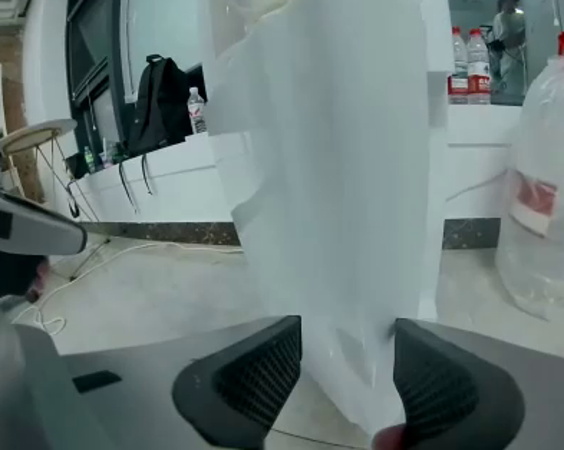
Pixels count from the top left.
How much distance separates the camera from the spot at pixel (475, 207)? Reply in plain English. 391 mm.
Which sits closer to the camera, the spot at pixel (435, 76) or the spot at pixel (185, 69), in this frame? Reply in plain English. It looks like the spot at pixel (435, 76) is nearer.
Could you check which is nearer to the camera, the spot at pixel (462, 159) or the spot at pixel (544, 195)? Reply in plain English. It looks like the spot at pixel (544, 195) is nearer.
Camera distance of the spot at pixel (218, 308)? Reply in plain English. Maybe 526 mm.
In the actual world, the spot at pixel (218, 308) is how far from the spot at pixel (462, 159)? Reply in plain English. Best guess: 677 mm.
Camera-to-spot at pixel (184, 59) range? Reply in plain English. Somewhere near 965 mm.
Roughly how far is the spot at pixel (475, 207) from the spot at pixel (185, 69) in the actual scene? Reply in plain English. 1382 mm
